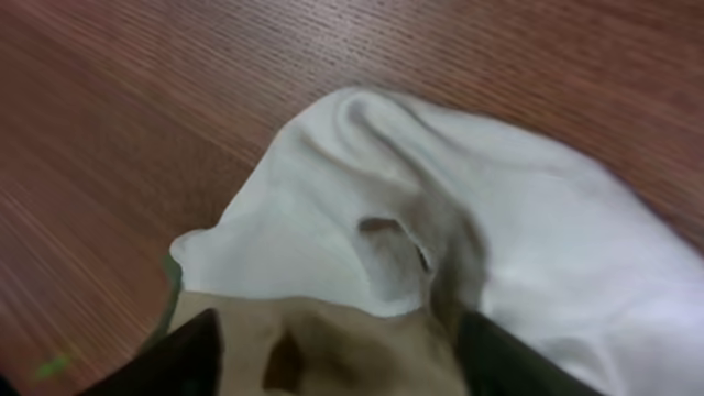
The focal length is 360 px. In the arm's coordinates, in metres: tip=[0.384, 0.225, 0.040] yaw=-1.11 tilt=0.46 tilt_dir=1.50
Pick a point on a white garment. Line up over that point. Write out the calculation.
White garment: at (392, 177)
Where the gripper would land: (384, 282)
Gap right in the picture ≈ -0.001 m
Gap up in the picture ≈ 0.035 m
Picture right, in the arm's axes = (cos(yaw), sin(yaw)) = (cos(-1.11), sin(-1.11)) = (0.445, -0.896)
Picture up, in the arm's axes = (-sin(yaw), cos(yaw)) = (0.896, 0.445)
Move = gap right · picture right + gap up · picture up = -0.001 · (0.445, -0.896) + 0.035 · (0.896, 0.445) = (0.031, 0.016) m
Goal = tip + move = (0.384, 0.225) + (0.031, 0.016) = (0.415, 0.241) m
Distance to move = √(0.031² + 0.016²) = 0.035 m
Already lined up (within 0.02 m)? 0.035 ≥ 0.02, so no
